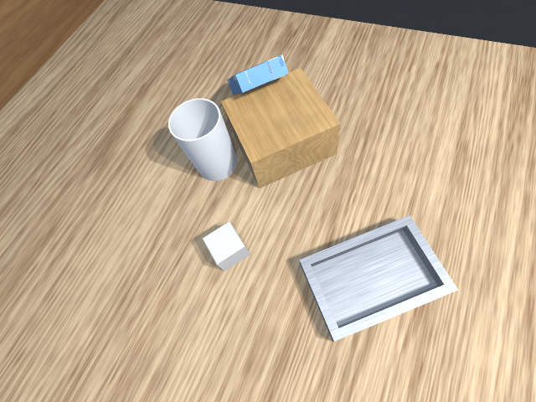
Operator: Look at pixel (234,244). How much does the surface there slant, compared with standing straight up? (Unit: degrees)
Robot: 89
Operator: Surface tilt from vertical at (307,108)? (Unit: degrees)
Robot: 90
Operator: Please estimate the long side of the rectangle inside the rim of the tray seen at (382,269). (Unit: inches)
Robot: 4.2
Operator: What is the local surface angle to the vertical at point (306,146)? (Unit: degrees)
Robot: 0
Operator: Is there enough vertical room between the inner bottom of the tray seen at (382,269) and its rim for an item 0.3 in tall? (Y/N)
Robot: Y.
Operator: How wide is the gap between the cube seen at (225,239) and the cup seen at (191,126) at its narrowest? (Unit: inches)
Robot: 2.9
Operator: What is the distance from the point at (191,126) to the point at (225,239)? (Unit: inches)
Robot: 5.7
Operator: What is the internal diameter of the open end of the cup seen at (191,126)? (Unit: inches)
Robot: 2.1
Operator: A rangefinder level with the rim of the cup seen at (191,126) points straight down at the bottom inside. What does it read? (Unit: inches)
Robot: 3.2
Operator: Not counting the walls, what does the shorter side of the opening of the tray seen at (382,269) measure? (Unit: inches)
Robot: 2.5
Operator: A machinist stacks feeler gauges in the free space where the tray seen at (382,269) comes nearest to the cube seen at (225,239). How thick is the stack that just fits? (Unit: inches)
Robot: 2.2
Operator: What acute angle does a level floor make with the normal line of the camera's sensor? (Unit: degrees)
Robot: 64
